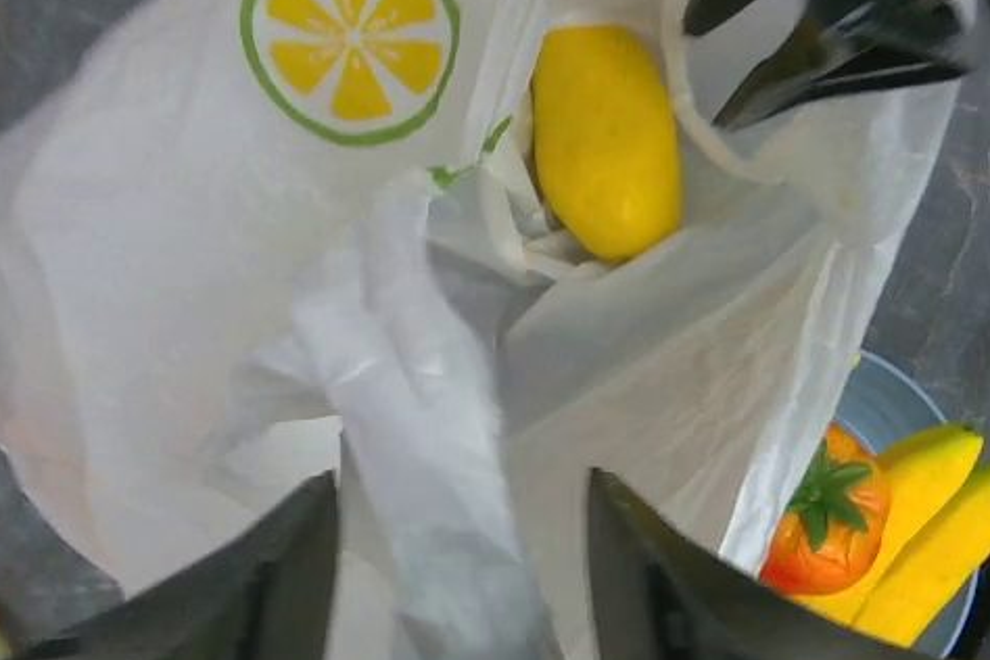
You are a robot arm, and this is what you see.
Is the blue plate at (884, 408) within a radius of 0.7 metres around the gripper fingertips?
yes
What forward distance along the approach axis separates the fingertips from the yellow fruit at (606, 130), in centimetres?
23.6 centimetres
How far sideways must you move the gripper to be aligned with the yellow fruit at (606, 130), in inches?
right: 2.4 inches
